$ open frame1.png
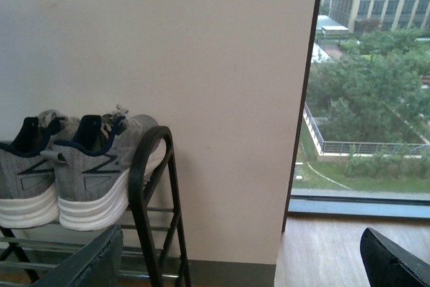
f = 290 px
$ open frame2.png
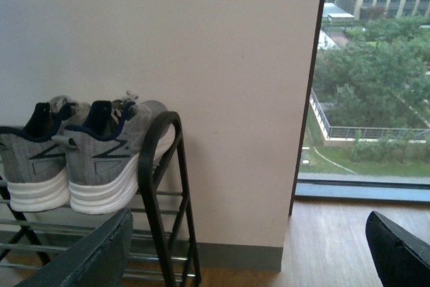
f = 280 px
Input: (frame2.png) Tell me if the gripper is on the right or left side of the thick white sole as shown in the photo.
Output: Right
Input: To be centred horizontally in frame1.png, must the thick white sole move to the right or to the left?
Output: Right
